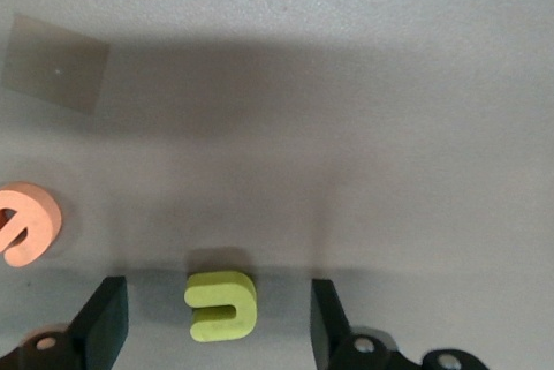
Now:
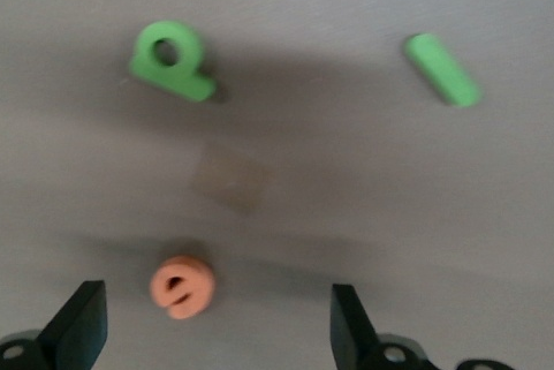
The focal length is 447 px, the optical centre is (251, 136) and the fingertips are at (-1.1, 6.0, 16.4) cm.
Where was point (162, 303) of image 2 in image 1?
out of view
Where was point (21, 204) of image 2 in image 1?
out of view
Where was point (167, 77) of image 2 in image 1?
out of view
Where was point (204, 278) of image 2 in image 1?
[44, 208]
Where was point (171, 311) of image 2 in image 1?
[6, 257]
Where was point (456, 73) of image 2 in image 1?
out of view
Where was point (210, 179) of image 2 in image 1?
[26, 69]
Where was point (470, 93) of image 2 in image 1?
out of view
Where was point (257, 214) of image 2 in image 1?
[100, 113]
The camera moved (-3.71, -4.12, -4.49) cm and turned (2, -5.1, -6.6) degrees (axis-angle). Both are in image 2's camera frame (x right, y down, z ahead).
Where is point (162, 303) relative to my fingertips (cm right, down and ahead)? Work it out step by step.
In image 1: out of view, so can't triangulate
Depth by eye ≈ 19.5 cm
Right of the camera = (x - centre x) * depth / focal length = (162 - 251) * 19.5 / 447 = -3.9 cm
Down from the camera = (y - centre y) * depth / focal length = (303 - 136) * 19.5 / 447 = 7.3 cm
From the fingertips = (right, down, depth) - fingertips = (-3.9, 7.3, 19.5) - (-1.1, 6.0, 16.4) = (-2.8, 1.3, 3.1) cm
Between the fingers? no
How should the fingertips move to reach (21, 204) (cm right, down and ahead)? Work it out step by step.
In image 1: out of view, so can't triangulate
Depth by eye ≈ 20.0 cm
Right of the camera = (x - centre x) * depth / focal length = (21 - 251) * 20.0 / 447 = -10.3 cm
Down from the camera = (y - centre y) * depth / focal length = (204 - 136) * 20.0 / 447 = 3.0 cm
From the fingertips = (right, down, depth) - fingertips = (-10.3, 3.0, 20.0) - (-1.1, 6.0, 16.4) = (-9.2, -3.0, 3.6) cm
Between the fingers? no
